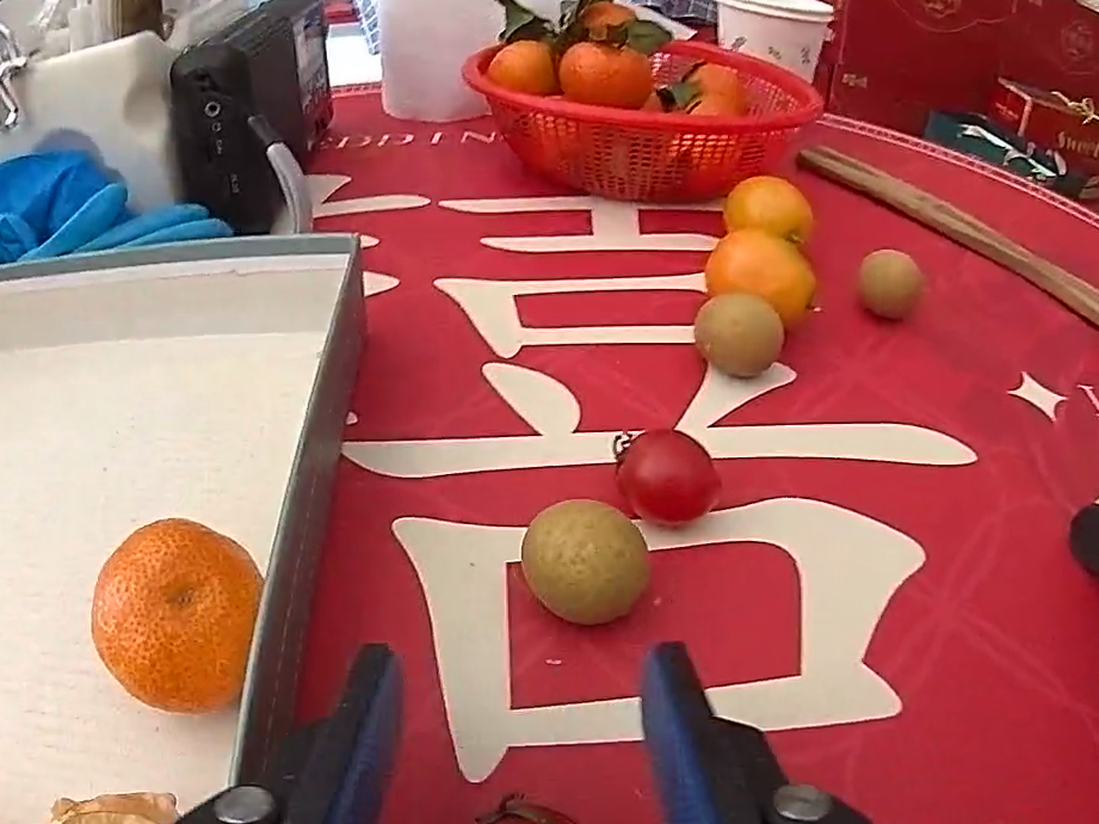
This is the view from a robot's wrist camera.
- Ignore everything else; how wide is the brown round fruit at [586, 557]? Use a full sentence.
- In reality, the brown round fruit at [586, 557] is 2.6 cm wide.
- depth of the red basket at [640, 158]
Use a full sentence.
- Measured from the camera, the red basket at [640, 158] is 27.1 cm away.
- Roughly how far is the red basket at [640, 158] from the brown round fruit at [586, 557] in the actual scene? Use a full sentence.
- The Euclidean distance from the red basket at [640, 158] to the brown round fruit at [586, 557] measures 19.5 cm.
